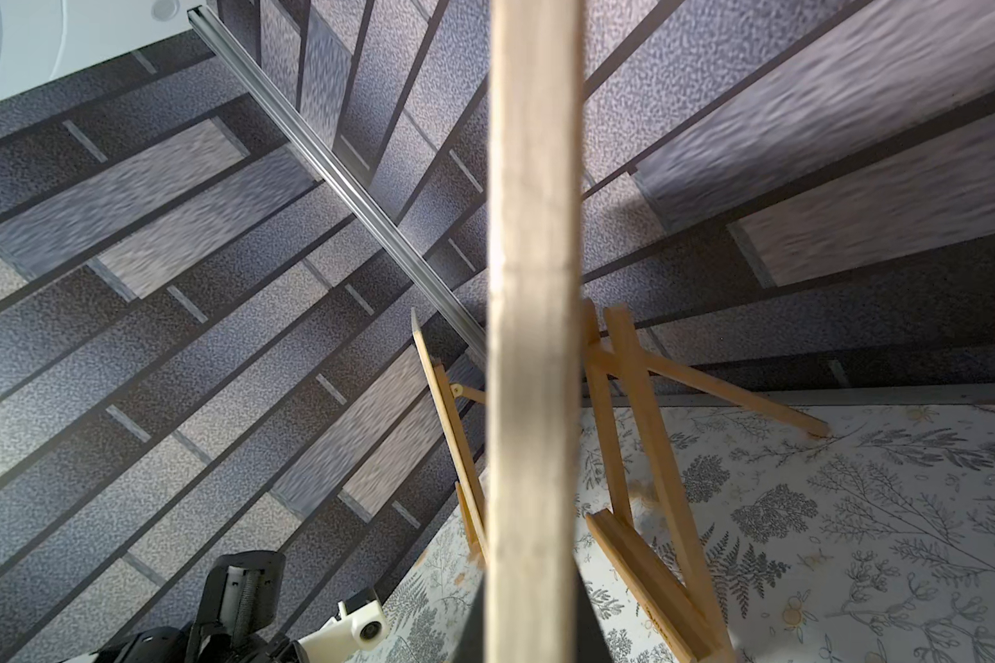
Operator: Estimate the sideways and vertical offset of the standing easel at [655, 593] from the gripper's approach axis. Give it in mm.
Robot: Shift 104 mm to the right and 252 mm down.
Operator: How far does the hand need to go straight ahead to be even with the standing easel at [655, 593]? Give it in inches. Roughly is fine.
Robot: About 7 in.
